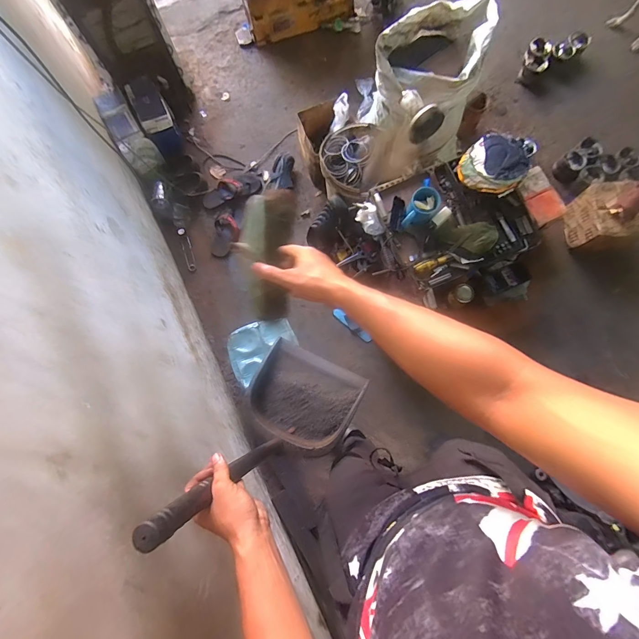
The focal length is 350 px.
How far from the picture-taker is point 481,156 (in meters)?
1.003

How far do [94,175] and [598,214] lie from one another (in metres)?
1.724

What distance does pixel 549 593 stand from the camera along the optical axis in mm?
208

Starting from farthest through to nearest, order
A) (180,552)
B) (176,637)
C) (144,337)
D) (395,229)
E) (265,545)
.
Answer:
(395,229), (144,337), (180,552), (176,637), (265,545)

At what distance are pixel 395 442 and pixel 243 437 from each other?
22.21 inches

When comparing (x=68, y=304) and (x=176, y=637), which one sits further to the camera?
(x=68, y=304)

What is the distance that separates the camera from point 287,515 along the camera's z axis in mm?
1224

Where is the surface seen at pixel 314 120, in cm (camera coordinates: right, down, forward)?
(-2.1, -79.7, 138.4)

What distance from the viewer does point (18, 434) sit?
41.6 centimetres

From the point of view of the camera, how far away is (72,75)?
1.296 m

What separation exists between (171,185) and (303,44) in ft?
3.199

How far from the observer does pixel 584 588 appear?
0.196 meters

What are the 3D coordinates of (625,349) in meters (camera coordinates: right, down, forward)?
(1.252, 0.124, 1.410)

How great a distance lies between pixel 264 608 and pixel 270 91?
1.850 m

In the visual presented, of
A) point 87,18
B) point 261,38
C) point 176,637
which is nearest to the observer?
point 176,637

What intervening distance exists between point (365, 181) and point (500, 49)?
103.4 centimetres

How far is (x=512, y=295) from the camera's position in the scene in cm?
119.6

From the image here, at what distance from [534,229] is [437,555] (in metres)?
1.072

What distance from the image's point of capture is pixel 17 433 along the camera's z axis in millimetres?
416

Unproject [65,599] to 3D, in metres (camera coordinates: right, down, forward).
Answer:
(-0.277, 0.305, 0.376)

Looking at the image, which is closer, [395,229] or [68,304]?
[68,304]

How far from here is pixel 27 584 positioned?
34.9 centimetres

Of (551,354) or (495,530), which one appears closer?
(495,530)
